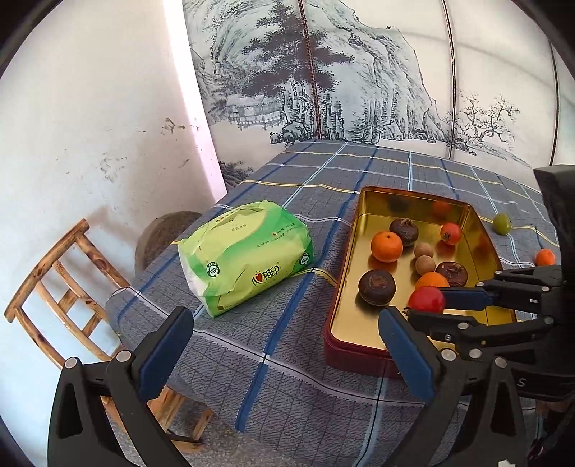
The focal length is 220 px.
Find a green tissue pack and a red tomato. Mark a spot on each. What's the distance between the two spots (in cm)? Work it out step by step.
Green tissue pack: at (254, 245), depth ≈ 21.8 cm
Red tomato: at (426, 299), depth ≈ 14.0 cm
Gap in the image plane ≈ 14.4 cm
Depth gap = 21.8 − 14.0 = 7.8 cm
Straight-line distance = √(gap in the image plane² + depth gap²) = √(14.4² + 7.8²) = 16.4 cm
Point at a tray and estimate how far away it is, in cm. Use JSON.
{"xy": [354, 344], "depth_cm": 13.2}
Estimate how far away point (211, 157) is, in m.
0.964
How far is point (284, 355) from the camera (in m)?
0.167
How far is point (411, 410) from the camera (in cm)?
11.5
